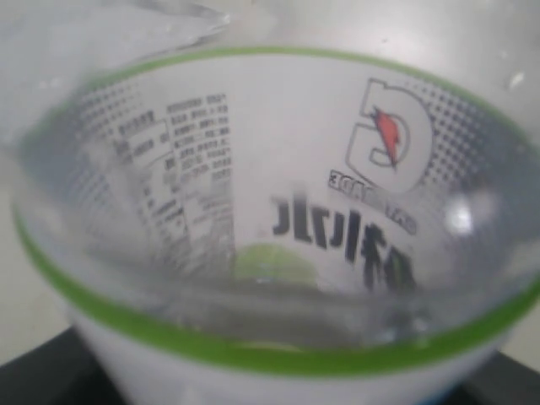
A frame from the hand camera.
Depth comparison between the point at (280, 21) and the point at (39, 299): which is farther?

The point at (280, 21)

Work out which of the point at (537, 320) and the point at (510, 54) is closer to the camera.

The point at (537, 320)

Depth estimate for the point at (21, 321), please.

About 18.7 centimeters

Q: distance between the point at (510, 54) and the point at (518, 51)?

About 1.2 centimeters

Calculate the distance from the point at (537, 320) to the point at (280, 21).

About 30.5 centimeters

